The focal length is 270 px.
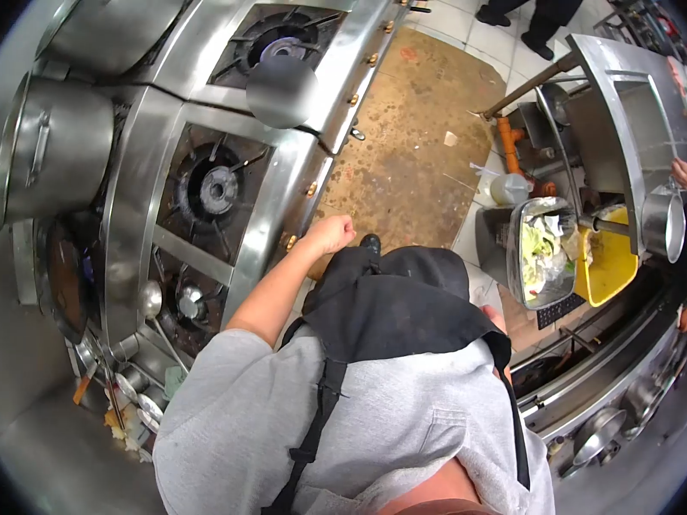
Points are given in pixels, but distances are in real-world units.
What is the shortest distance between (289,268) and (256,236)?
0.200 meters

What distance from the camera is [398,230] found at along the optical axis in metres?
1.288

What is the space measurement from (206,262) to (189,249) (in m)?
0.065

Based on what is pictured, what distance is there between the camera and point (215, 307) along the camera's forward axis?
24.87 inches

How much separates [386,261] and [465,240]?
2.545ft

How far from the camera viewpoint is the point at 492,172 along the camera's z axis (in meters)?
1.139

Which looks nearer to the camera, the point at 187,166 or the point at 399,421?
the point at 399,421

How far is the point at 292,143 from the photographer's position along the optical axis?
0.546 meters

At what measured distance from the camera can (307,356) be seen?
22.2 centimetres

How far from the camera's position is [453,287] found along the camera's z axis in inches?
24.53

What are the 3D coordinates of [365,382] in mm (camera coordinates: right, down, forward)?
(18, 102, 198)

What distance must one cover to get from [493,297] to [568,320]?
2.393 ft

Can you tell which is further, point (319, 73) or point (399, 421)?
point (319, 73)

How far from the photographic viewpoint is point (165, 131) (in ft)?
1.743

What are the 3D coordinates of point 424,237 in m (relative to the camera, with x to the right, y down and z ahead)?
(0.400, -0.099, 1.270)

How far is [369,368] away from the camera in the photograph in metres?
0.211

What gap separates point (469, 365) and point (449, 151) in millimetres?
1191

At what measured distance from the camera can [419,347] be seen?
238mm

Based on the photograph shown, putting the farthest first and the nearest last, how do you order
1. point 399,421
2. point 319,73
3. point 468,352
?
point 319,73 > point 468,352 > point 399,421

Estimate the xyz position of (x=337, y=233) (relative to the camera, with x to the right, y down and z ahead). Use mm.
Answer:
(-12, -50, 538)

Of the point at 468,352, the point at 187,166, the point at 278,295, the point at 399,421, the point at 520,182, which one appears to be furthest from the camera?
the point at 520,182

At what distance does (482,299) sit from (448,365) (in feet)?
3.903

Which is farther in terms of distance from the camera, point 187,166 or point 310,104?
point 187,166
